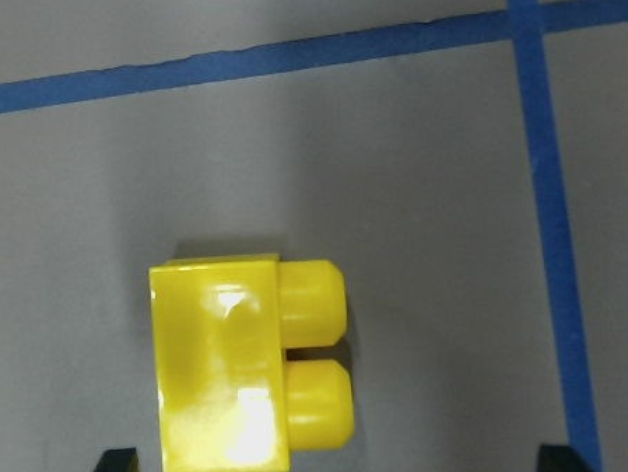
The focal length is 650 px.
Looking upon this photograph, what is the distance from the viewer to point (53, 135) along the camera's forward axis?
202 millimetres

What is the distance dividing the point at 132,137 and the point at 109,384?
0.08 m

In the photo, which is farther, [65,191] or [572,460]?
[65,191]

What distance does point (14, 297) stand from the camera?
0.670 ft

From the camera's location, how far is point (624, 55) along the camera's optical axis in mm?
203

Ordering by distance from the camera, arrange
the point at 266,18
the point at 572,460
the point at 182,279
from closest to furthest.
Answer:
the point at 572,460 < the point at 182,279 < the point at 266,18

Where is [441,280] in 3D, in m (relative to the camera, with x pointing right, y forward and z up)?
(0.040, 0.205, -0.014)

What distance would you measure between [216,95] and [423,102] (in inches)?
2.55

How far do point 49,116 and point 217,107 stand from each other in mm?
53

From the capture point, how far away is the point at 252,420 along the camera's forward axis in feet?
0.58

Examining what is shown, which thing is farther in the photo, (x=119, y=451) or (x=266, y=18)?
(x=266, y=18)

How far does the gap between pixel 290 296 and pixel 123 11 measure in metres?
0.10

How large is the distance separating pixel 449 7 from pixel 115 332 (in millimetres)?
146

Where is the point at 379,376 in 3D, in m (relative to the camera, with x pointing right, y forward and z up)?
(0.021, 0.206, -0.044)

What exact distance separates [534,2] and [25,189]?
0.17 m

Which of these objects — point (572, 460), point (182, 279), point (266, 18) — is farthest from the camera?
point (266, 18)

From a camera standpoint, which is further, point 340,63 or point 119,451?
point 340,63

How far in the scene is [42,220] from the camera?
0.20m

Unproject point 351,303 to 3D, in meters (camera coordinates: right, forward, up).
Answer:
(0.012, 0.204, -0.021)

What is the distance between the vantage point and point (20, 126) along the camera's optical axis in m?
0.20

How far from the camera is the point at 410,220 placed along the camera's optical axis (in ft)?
0.67

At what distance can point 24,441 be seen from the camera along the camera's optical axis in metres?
0.20

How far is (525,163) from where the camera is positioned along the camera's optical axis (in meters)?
0.20
